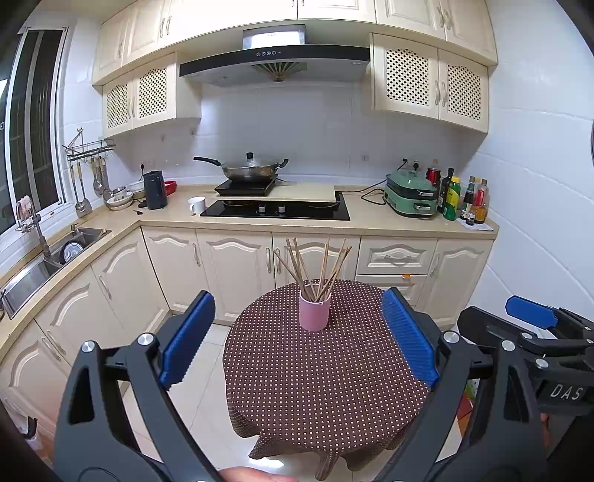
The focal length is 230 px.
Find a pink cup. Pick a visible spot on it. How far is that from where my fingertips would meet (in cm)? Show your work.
Where the fingertips would meet: at (297, 289), depth: about 13.1 cm
Pink cup: at (315, 310), depth: about 53.4 cm
Ahead = object depth - fingertip depth = 53.4 - 13.1 = 40.3 cm
Right of the fingertips: about 4.1 cm
Down from the fingertips: about 16.2 cm
Total distance = sqrt(ahead^2 + right^2 + down^2) = sqrt(40.3^2 + 4.1^2 + 16.2^2) = 43.6 cm
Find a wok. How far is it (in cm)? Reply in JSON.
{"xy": [251, 169], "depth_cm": 109.9}
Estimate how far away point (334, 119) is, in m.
1.28
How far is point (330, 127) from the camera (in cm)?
130.7
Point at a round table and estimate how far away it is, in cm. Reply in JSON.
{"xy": [327, 371], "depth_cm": 45.1}
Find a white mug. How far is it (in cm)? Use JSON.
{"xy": [197, 205], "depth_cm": 109.1}
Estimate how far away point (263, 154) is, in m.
1.42
